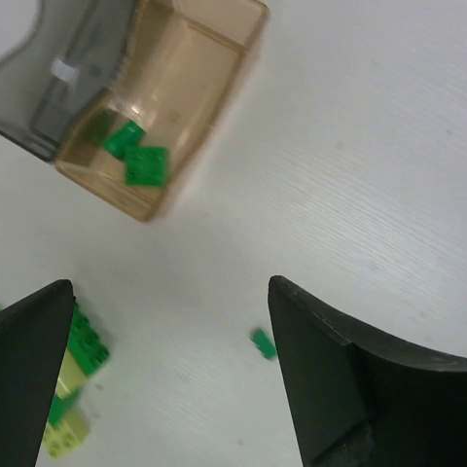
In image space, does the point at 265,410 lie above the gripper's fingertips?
no
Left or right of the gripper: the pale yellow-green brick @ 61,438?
left
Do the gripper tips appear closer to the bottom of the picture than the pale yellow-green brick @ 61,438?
no
